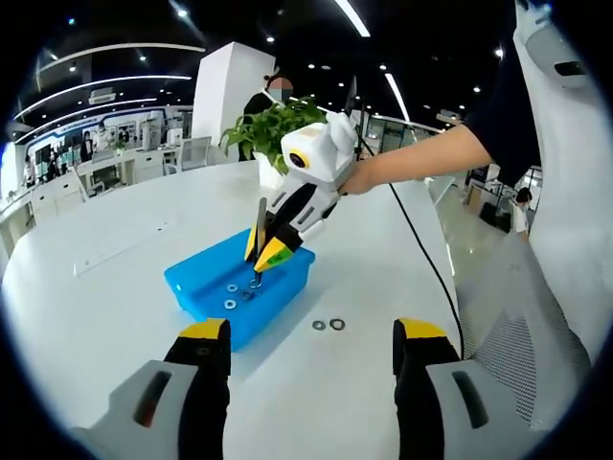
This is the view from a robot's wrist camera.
Prompt: From the camera, how far is pixel (337, 331)? Round it.
Response: 22 cm

Prompt: How far back from the lens is pixel (187, 152)? Round it.
Response: 201 cm

Prompt: Tell me the distance between pixel (292, 291) and pixel (386, 364). Round it.
Response: 15 cm

Prompt: What's the depth of pixel (386, 364) in this frame? Round it.
Response: 18 cm

Prompt: Relative to the camera, is pixel (386, 260) farther off than pixel (292, 291)? Answer yes or no.
Response: yes

Prompt: Camera-to-pixel (329, 103) range? Round it.
Response: 447 cm

Prompt: Find the distance between pixel (239, 77) and the camera. Round it.
Response: 241 cm

